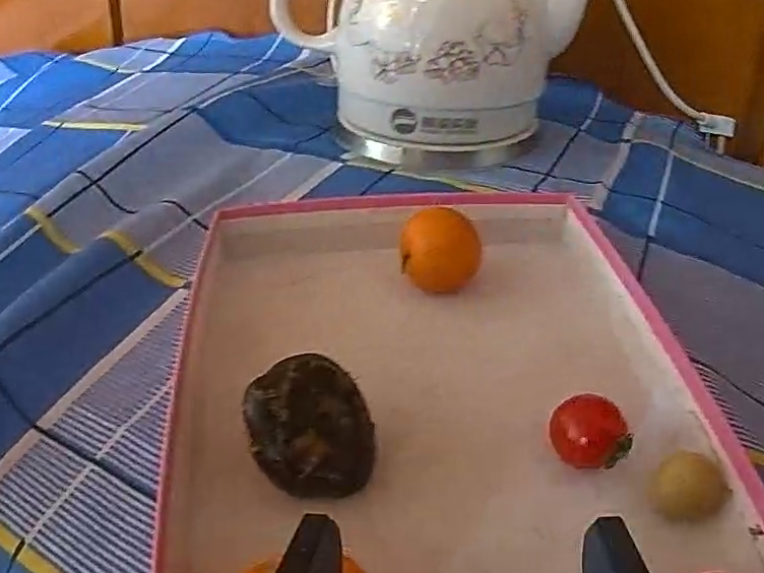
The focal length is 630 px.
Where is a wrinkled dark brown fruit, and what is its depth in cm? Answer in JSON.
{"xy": [309, 426], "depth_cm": 19.1}
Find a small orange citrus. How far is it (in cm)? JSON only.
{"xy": [439, 238], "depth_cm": 27.5}
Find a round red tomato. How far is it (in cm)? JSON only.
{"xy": [585, 426], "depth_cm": 21.2}
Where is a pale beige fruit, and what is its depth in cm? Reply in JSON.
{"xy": [687, 485], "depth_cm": 20.0}
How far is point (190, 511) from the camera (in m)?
0.19
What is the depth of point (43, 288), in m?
0.25
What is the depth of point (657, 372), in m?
0.25
